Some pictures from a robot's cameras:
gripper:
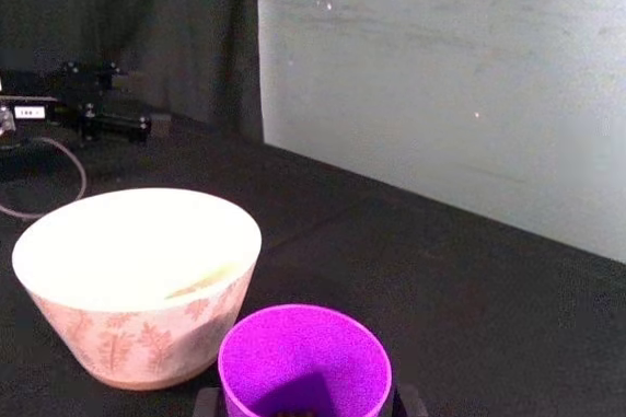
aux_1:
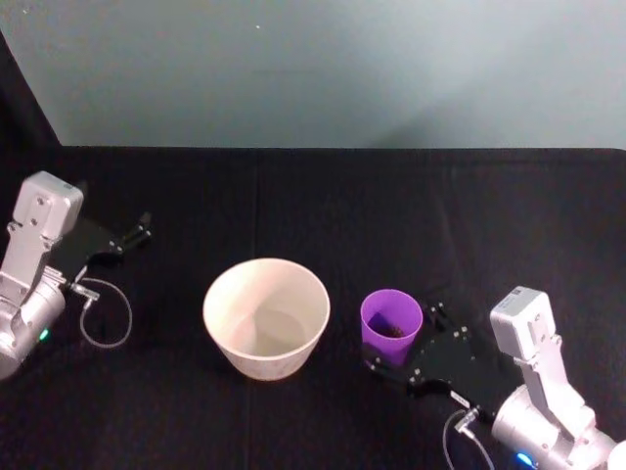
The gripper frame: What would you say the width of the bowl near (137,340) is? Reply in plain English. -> I'd estimate 128 mm.
